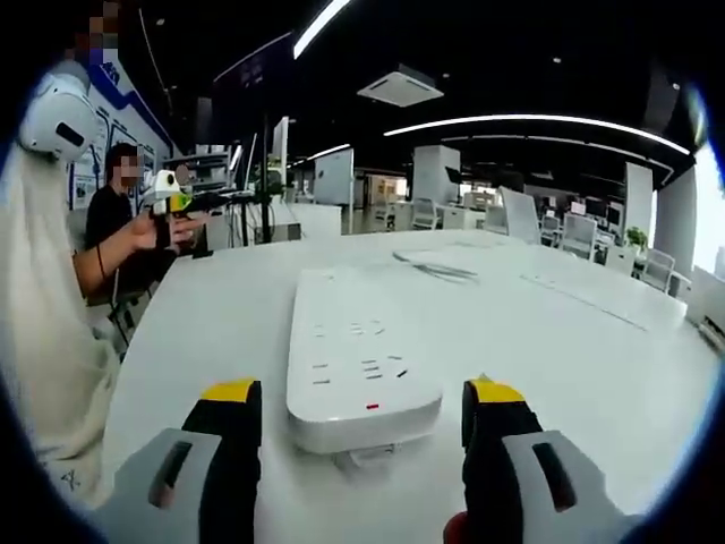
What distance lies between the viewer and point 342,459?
9.2 centimetres

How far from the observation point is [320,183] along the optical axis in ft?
9.25

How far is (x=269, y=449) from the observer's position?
0.306 feet

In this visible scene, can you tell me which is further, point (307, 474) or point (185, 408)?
point (185, 408)

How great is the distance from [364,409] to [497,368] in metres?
0.13

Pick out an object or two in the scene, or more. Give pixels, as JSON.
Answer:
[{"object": "seated person", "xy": [117, 221]}]

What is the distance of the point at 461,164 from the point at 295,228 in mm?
5369

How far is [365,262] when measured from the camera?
42.9 centimetres

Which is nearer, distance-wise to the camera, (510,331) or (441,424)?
(441,424)

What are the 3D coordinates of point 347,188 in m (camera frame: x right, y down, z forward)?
(-0.144, -0.887, 2.324)

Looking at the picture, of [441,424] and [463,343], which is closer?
[441,424]

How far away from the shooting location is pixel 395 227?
14.589ft

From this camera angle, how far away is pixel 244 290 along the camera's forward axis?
285 mm

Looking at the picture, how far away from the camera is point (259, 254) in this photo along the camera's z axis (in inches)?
18.03

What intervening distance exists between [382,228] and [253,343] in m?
4.92

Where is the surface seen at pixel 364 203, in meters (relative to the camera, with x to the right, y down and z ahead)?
(0.066, -1.680, 5.384)

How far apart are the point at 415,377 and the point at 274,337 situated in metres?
0.14

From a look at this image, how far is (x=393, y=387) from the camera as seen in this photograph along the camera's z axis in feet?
0.32
